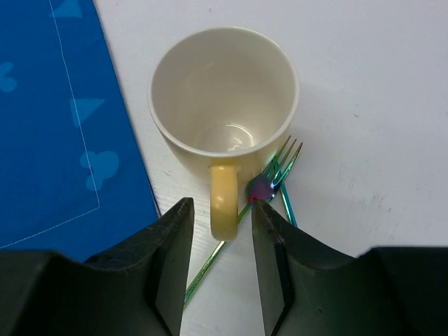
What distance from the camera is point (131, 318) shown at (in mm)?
61

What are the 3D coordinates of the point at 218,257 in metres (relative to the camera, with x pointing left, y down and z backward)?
(0.004, 0.068, -0.222)

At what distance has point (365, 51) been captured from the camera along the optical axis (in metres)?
0.277

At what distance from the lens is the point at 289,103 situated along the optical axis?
15.5 cm

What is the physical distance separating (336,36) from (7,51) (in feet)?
1.063

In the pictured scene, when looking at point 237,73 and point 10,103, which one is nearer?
point 237,73

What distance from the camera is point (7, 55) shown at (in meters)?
0.279

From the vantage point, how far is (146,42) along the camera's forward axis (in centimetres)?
28.4

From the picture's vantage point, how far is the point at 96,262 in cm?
7.2

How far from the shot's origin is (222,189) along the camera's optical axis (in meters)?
0.145

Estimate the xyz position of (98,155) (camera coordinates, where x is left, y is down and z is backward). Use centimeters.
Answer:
(10.7, -1.1, -24.7)

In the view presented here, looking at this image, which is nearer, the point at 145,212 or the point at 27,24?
the point at 145,212

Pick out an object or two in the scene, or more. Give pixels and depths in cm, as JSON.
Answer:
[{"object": "cream mug", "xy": [222, 97], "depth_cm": 20.2}]

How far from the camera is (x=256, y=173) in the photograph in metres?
0.183

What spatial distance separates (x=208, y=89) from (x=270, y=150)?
66 millimetres

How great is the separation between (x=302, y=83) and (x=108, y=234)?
0.696 ft

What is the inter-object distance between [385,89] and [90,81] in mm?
272

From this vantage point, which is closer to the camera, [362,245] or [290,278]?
[290,278]
